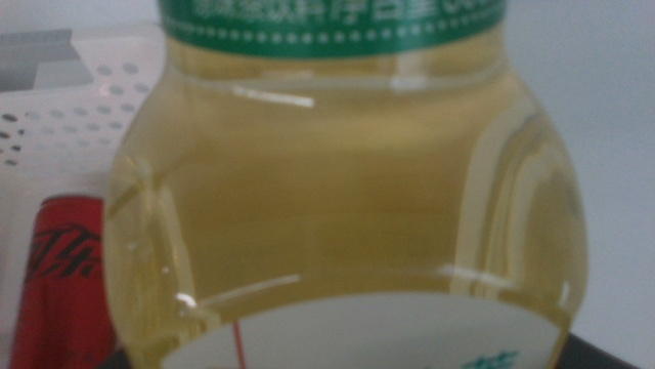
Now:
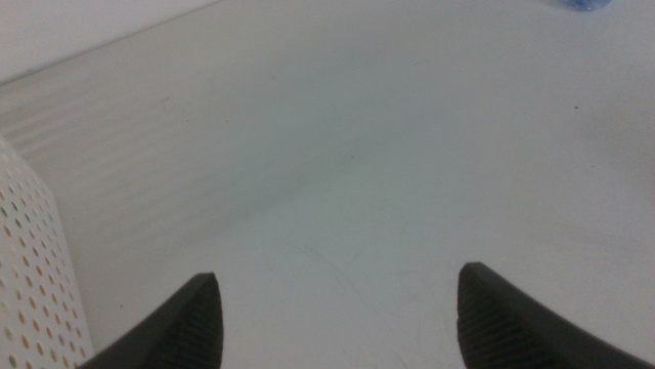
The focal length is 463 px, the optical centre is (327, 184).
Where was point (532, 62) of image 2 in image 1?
out of view
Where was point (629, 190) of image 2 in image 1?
out of view
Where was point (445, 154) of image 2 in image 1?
out of view
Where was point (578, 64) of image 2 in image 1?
out of view
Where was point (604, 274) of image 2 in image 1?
out of view
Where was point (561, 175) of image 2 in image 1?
out of view
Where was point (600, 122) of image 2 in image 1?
out of view
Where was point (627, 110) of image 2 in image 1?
out of view
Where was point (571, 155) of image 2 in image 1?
out of view
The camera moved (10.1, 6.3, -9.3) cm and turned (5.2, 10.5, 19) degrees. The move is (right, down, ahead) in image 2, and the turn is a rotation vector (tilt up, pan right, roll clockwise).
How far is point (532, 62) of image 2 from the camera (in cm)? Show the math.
Match in image 1: out of view, so can't triangulate
Estimated depth ≈ 48.4 cm
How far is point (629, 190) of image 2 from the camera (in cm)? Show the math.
Match in image 1: out of view, so can't triangulate
Estimated depth ≈ 39.0 cm
